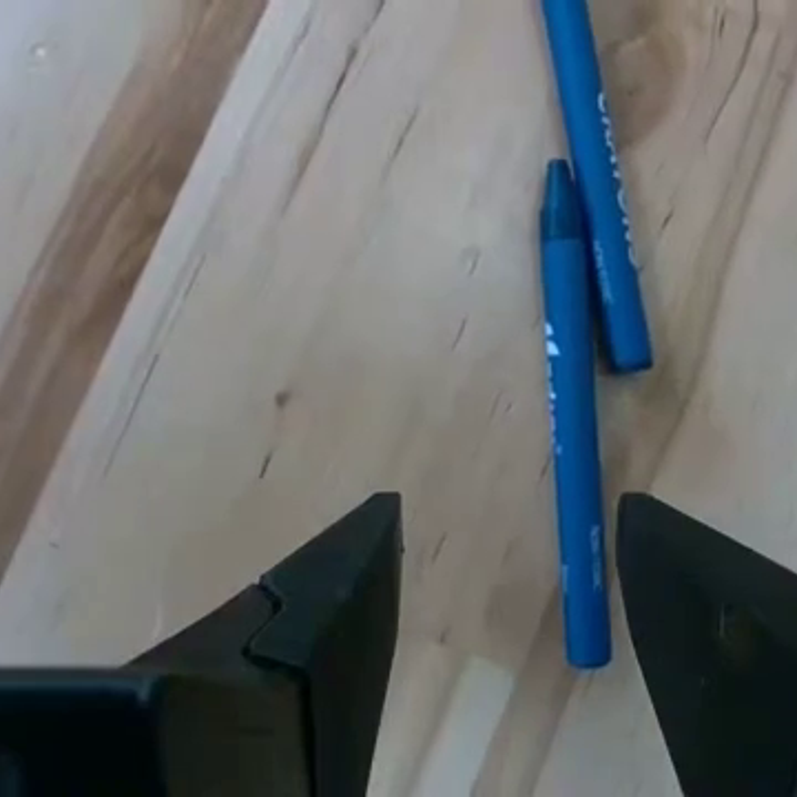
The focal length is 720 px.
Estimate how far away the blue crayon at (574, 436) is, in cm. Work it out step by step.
True size ~ 9.0 cm
Opposite edges: (560, 160), (587, 666)
Size in pixels = sqrt((587 - 560)**2 + (666 - 160)**2) = 507 px
Depth = focal length * true size / size in pixels = 720 * 9.0 / 507 = 12.8 cm
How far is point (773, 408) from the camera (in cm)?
13.7
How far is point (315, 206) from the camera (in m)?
0.129
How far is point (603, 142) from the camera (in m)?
0.130
